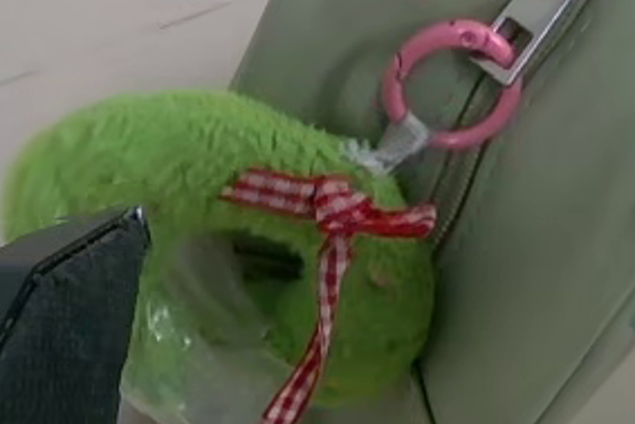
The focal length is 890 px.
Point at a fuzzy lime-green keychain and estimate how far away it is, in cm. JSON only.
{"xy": [178, 155], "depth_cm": 14.2}
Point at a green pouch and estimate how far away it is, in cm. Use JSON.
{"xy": [591, 227], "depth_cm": 13.9}
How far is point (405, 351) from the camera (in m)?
0.157
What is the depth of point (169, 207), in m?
0.142
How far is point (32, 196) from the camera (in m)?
0.139
